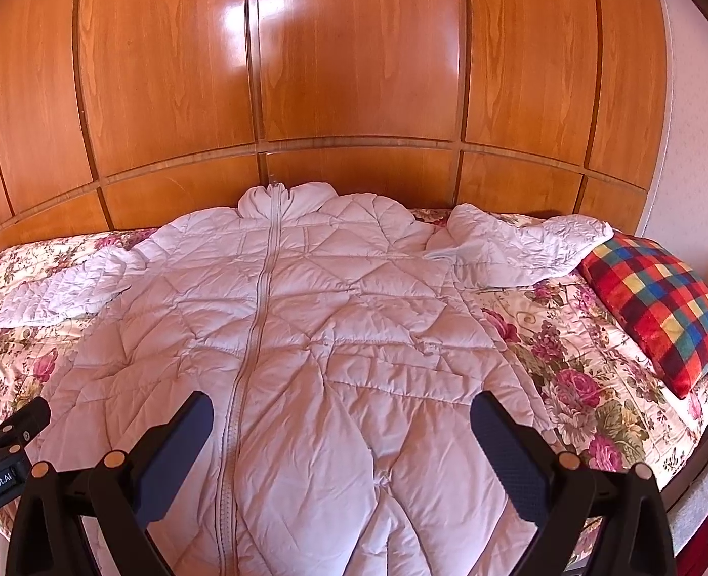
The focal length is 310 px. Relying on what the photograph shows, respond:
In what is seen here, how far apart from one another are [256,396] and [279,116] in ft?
1.482

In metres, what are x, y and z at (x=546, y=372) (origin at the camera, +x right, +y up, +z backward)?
(0.221, -0.091, -0.299)

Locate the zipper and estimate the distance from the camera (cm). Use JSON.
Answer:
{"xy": [253, 345], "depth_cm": 26.6}

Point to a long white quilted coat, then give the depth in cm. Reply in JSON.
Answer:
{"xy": [321, 333], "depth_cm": 28.5}

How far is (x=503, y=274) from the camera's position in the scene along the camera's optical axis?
0.420m

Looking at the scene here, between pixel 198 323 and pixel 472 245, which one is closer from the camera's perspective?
pixel 198 323

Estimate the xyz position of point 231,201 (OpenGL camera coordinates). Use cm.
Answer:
(-22.7, 16.5, -54.3)

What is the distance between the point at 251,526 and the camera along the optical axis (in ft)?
0.478

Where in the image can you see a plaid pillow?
(663, 307)

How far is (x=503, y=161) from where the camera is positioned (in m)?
0.576

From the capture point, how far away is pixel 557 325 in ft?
1.169

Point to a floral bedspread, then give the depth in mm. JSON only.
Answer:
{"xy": [593, 374], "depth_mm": 292}

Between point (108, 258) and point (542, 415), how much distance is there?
0.601 meters

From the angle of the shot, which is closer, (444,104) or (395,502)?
(395,502)

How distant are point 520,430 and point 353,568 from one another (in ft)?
0.475

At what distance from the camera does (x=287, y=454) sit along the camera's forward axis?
0.608 feet

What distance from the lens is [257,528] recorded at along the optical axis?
0.145m

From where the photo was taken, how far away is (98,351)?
254 mm

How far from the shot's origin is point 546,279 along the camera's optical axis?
0.442 meters

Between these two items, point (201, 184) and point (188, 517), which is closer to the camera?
point (188, 517)

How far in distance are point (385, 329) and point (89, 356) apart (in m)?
0.325
